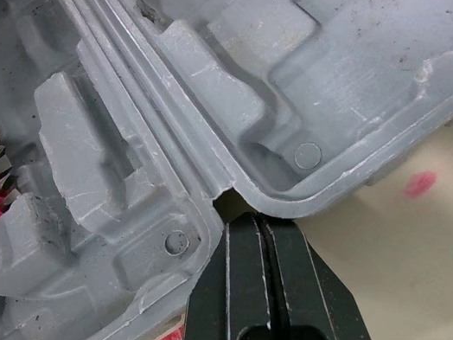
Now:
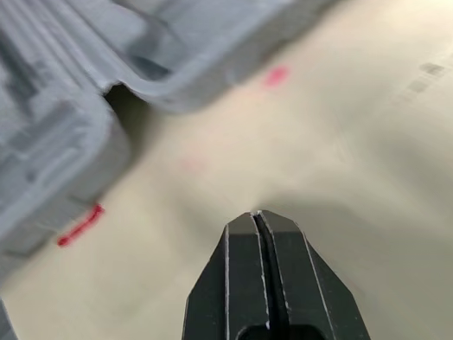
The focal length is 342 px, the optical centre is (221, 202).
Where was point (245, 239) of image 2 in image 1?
on the gripper
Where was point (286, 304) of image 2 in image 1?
on the gripper
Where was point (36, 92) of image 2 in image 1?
[131, 171]
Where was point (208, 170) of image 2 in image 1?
hidden
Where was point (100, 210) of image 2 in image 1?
hidden
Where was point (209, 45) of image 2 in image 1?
[351, 157]
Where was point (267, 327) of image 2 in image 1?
on the gripper
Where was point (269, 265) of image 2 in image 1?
on the gripper
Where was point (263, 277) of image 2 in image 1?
on the gripper
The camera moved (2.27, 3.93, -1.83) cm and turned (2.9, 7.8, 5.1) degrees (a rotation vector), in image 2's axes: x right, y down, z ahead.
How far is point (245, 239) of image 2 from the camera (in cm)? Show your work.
Same point in image 1: it moves with the camera, so can't triangulate
Estimated depth: about 7.5 cm
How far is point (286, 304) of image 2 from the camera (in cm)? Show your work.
Same point in image 1: it moves with the camera, so can't triangulate
Estimated depth: about 6.0 cm
